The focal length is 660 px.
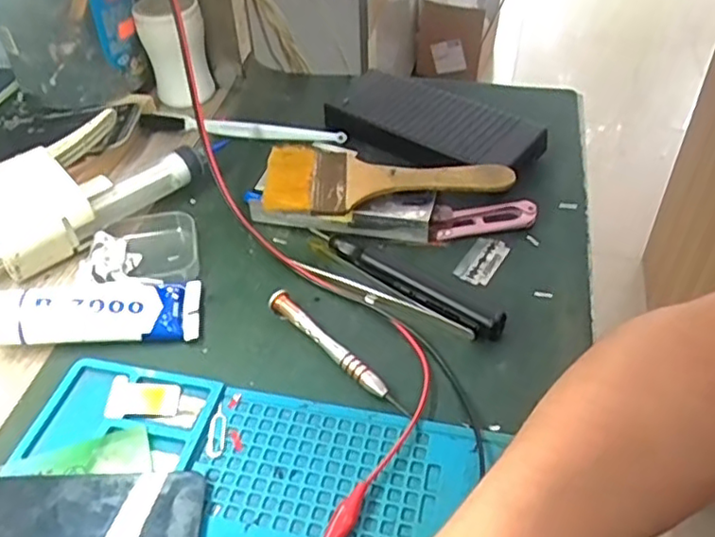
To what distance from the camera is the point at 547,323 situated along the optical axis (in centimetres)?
38.1

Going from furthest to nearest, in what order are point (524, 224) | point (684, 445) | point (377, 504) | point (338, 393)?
point (524, 224) > point (338, 393) > point (377, 504) > point (684, 445)

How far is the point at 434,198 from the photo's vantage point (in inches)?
17.13

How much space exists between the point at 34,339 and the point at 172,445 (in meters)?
0.11

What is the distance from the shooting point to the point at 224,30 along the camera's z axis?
0.57 meters

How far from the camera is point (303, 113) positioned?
1.824 feet

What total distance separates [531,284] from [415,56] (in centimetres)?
208.0

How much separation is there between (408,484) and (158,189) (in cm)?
27.3

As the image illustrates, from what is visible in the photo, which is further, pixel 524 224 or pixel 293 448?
pixel 524 224

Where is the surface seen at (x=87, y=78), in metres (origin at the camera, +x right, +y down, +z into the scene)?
(-0.222, -0.156, 0.539)

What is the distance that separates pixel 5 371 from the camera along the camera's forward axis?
14.90 inches

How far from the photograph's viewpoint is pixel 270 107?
22.66 inches

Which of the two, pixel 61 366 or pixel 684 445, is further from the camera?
pixel 61 366

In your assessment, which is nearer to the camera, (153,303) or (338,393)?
(338,393)

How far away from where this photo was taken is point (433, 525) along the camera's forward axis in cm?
29.5

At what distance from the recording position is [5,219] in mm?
398

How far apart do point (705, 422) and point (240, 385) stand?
0.23 m

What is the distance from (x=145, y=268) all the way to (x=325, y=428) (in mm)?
173

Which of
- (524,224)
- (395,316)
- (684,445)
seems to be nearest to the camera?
(684,445)

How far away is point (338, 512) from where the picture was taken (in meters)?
0.30

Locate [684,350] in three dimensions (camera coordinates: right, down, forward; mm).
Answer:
(140, 35, 282)

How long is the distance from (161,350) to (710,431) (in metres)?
0.28

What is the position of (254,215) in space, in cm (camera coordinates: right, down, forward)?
(-7.2, -3.7, 45.9)
